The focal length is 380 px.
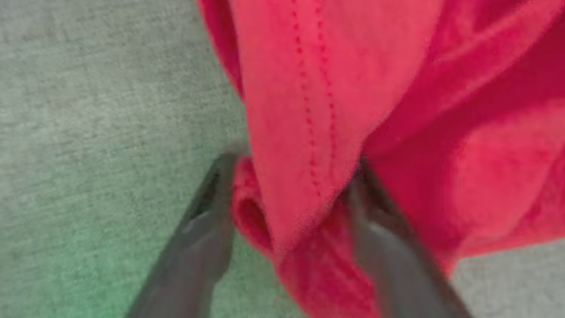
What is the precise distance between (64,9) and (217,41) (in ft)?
0.14

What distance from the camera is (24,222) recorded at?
103 millimetres

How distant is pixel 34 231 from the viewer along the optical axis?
0.10 m

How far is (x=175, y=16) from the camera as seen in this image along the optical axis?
4.00 inches

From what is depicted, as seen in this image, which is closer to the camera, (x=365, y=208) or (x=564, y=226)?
(x=365, y=208)

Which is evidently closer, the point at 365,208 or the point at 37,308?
the point at 365,208

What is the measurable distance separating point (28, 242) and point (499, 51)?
137mm

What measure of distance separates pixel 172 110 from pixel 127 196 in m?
0.03

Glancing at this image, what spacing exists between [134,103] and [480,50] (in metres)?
0.10

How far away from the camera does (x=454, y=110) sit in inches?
3.94

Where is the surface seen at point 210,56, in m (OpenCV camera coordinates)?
(-0.020, -0.029, 0.104)

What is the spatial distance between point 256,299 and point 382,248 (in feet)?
0.17

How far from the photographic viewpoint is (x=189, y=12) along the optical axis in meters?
0.10

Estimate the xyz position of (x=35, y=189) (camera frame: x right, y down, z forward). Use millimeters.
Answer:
(-65, 8, 102)

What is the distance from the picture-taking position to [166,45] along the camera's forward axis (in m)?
0.10

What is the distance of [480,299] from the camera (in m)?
0.12

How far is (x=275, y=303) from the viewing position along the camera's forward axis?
115 mm

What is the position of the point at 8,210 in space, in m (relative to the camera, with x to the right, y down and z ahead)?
(-0.072, 0.013, 0.102)

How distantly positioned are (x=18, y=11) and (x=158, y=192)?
6.2 centimetres

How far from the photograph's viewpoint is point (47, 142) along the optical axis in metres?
0.10
